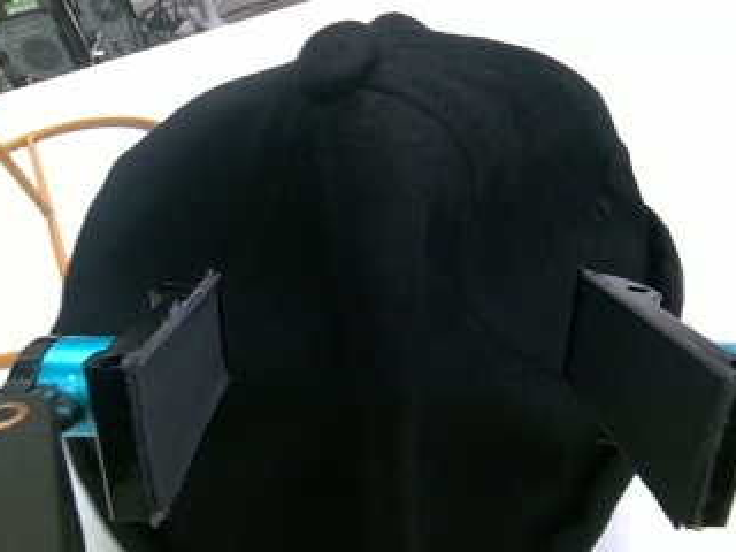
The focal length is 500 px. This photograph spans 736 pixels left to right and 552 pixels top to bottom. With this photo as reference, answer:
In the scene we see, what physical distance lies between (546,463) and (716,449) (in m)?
0.046

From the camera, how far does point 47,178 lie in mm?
254

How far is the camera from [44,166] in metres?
0.260

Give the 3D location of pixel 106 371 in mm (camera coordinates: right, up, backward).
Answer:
(-34, -13, -64)

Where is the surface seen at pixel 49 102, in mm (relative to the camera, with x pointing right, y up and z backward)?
(-203, 110, -307)

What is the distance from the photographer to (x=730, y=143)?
0.239 meters

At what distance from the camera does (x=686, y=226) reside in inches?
8.19

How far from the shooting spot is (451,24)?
13.01 inches

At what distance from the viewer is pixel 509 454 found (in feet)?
0.379

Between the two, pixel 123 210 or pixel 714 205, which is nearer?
pixel 123 210

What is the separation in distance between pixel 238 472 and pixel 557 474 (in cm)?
6.9

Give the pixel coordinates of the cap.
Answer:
(378, 217)

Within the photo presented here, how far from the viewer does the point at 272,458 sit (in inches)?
4.13

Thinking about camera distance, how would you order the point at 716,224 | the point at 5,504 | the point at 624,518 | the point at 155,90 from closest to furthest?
the point at 5,504 → the point at 624,518 → the point at 716,224 → the point at 155,90

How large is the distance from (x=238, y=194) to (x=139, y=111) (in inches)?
8.70

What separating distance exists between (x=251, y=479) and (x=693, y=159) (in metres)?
0.237

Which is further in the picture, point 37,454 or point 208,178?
point 208,178

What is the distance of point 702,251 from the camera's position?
0.200 metres
